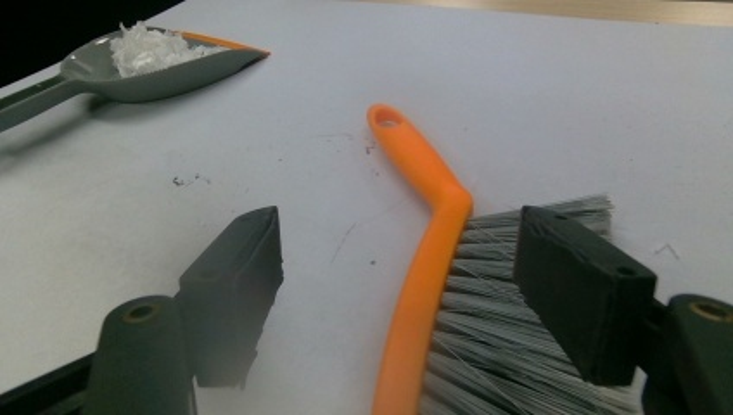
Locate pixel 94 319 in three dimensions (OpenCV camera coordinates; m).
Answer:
(-0.134, 0.055, 0.184)

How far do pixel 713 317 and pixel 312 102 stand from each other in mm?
274

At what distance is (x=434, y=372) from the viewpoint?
0.12 metres

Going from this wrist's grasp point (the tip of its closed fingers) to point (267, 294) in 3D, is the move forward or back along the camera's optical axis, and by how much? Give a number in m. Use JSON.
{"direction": "back", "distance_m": 0.028}

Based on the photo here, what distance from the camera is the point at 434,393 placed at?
0.12 meters

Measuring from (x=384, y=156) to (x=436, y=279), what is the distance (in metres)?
0.10

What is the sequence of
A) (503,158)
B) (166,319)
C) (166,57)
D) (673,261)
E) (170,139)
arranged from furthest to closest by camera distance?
(166,57), (170,139), (503,158), (673,261), (166,319)

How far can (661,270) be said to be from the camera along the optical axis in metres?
0.15

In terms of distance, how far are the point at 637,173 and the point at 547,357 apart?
0.13 meters

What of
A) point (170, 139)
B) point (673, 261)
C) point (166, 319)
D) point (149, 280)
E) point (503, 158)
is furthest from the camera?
point (170, 139)

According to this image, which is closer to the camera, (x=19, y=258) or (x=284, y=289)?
(x=284, y=289)

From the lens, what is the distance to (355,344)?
0.15 metres

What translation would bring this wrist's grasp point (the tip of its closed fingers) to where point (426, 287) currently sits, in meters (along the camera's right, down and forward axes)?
(0.016, 0.027, 0.042)

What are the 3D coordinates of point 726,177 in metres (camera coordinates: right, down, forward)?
(0.176, -0.014, 0.182)

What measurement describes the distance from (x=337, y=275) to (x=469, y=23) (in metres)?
0.29

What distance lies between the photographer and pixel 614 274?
0.07 m

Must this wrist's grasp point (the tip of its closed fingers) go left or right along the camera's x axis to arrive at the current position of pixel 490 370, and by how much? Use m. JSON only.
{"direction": "right", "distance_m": 0.030}

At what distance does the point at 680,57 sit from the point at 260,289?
321 mm

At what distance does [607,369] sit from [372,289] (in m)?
0.11

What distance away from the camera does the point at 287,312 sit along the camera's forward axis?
0.557 feet

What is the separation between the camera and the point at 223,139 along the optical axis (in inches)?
10.99

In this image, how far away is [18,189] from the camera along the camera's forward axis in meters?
0.28

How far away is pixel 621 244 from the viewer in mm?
166

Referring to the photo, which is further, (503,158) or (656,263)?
(503,158)

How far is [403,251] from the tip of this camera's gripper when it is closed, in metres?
0.07

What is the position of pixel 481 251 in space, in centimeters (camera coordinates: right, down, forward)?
(5.0, 1.9, 16.4)
